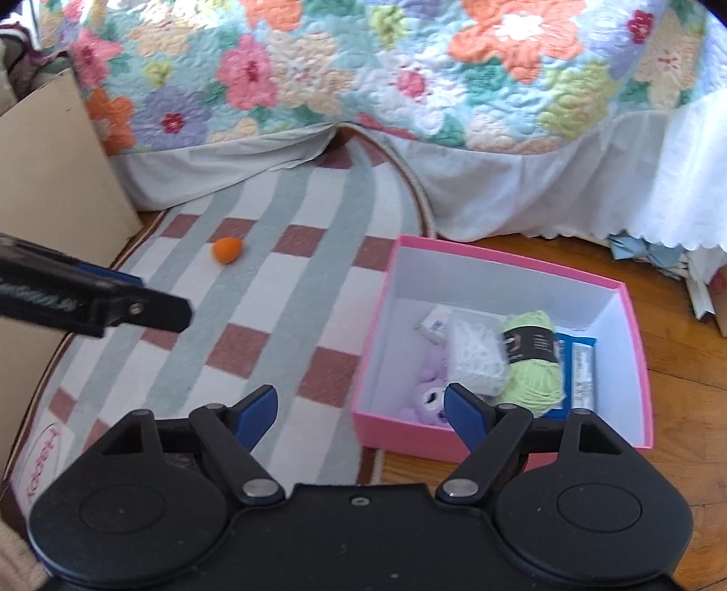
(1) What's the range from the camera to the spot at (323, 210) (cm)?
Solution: 55.7 centimetres
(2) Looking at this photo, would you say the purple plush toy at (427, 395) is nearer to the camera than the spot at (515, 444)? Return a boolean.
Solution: False
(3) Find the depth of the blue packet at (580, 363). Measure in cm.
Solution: 34.5 centimetres
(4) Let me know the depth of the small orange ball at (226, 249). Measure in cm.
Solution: 48.2 centimetres
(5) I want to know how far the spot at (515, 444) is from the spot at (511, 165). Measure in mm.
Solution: 414 millimetres
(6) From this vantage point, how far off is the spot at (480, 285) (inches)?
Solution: 15.2 inches
